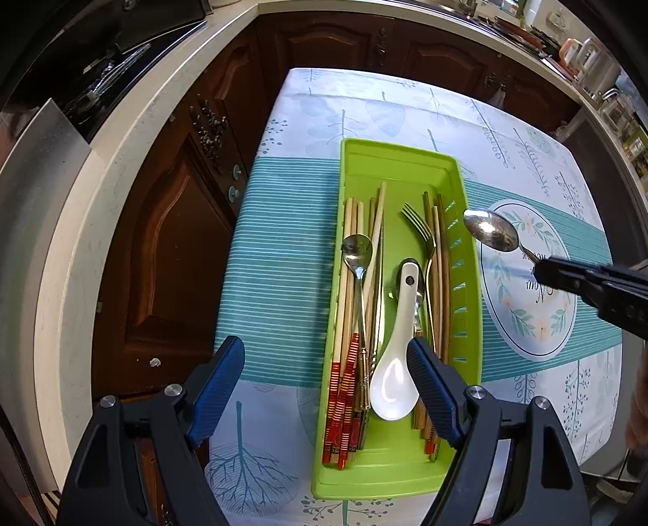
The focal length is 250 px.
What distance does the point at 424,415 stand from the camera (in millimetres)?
167

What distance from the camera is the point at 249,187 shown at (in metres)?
0.247

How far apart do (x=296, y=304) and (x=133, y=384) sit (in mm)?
215

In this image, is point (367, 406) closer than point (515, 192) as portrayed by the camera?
Yes

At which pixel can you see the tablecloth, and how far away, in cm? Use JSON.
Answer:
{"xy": [283, 259], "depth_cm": 22.1}

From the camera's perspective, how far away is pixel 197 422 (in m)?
0.060

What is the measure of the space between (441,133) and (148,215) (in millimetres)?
391

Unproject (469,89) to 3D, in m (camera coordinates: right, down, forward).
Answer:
(0.457, -0.558, 0.552)

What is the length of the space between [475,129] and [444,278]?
278 mm

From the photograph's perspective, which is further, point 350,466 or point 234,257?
point 234,257

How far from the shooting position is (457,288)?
194mm

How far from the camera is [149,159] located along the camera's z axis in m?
0.215

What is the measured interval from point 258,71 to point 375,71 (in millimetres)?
328

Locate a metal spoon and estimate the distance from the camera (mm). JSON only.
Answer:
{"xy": [491, 232], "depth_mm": 172}

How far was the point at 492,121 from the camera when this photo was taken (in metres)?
0.319

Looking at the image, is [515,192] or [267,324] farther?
[515,192]

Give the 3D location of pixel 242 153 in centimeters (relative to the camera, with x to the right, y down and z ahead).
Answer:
(-18.7, -25.4, 52.0)

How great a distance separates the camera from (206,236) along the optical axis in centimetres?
39.4

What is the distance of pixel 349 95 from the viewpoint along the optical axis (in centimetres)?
31.1
